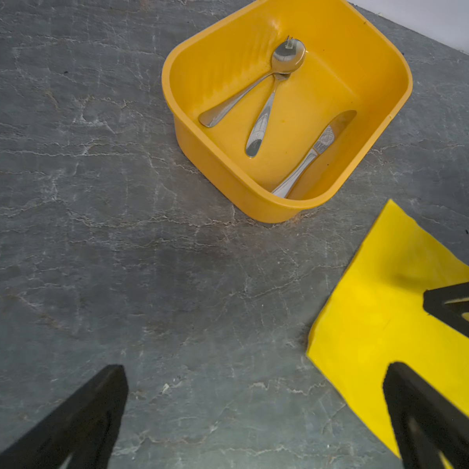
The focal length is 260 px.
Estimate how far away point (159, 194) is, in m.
0.236
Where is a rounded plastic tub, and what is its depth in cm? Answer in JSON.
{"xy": [222, 53], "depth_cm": 25.0}
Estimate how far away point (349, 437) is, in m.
0.213
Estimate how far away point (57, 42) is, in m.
0.257
